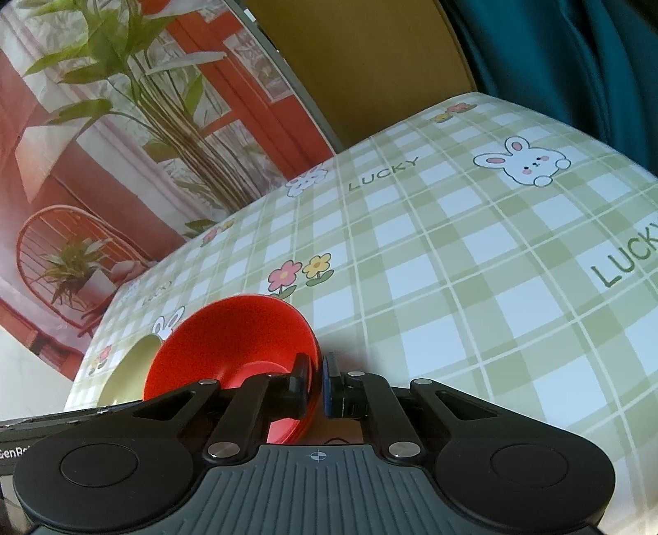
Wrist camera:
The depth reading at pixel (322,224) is 34 cm.
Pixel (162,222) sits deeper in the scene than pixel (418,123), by 21 cm.
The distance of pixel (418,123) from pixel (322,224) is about 24 cm.
